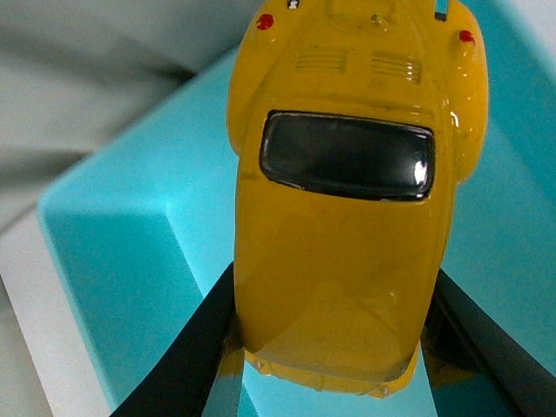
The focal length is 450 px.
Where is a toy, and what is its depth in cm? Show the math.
Location: (357, 107)
Edge pixels: (239, 163), (455, 191)
Span in pixels = sqrt((455 - 239)^2 + (191 - 163)^2) = 218 px
Actual span: about 3.4 cm
Depth = focal length * actual span / span in pixels = 450 * 3.4 / 218 = 7.0 cm
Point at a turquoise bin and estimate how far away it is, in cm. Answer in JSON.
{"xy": [139, 221], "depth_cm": 29.7}
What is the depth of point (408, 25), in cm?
7.3
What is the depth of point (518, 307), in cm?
24.5
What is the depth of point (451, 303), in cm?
7.8
